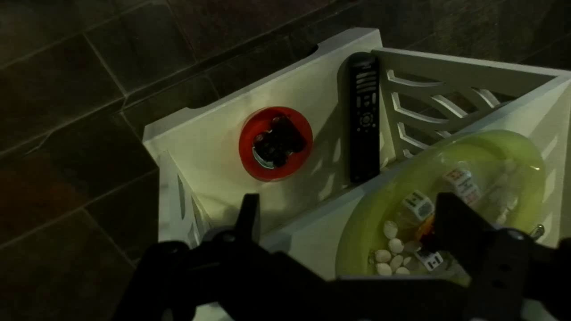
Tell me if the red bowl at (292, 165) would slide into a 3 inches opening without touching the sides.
no

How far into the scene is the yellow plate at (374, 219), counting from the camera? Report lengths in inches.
approx. 9.9 inches

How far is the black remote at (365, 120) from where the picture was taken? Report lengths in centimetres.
approx. 55.1 centimetres

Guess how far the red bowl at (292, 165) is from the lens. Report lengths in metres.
approx. 0.519 metres

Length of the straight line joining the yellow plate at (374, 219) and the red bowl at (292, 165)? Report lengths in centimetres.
approx. 27.8 centimetres

